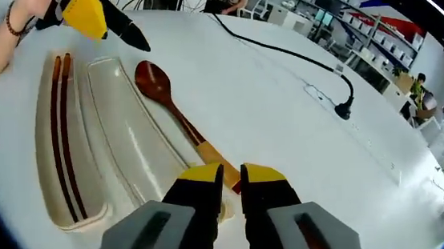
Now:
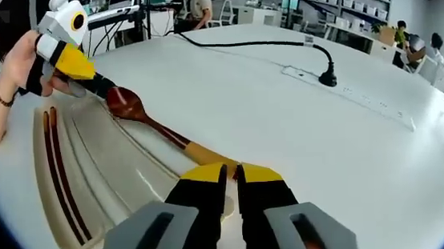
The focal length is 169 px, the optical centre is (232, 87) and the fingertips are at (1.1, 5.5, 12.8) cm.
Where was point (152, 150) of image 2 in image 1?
[170, 137]
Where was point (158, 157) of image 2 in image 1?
[174, 146]
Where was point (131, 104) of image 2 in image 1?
[159, 84]
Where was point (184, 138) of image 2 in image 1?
[200, 135]
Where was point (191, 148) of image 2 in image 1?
[204, 147]
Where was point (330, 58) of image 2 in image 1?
[352, 92]
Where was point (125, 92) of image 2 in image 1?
[156, 70]
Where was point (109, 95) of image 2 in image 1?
[139, 68]
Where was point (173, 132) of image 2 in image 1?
[191, 126]
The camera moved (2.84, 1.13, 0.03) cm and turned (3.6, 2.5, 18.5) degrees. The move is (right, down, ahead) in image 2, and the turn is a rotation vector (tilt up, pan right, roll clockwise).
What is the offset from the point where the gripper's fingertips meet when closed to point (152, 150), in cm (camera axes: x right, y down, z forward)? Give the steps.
Match in image 1: (170, 137)
Lens distortion: too large to triangulate
Depth by eye ≈ 13.9 cm
Right of the camera ≈ -7.6 cm
Down from the camera ≈ 5.9 cm
Offset = (right, down, depth) - fingertips = (-7.6, 5.9, 13.9) - (1.1, 5.5, 12.8) = (-8.7, 0.4, 1.1) cm
Between the fingers? no
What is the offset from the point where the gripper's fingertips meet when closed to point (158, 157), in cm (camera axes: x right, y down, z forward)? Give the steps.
Match in image 1: (174, 146)
Lens distortion: too large to triangulate
Depth by eye ≈ 13.3 cm
Right of the camera ≈ -6.7 cm
Down from the camera ≈ 6.3 cm
Offset = (right, down, depth) - fingertips = (-6.7, 6.3, 13.3) - (1.1, 5.5, 12.8) = (-7.8, 0.8, 0.5) cm
Between the fingers? no
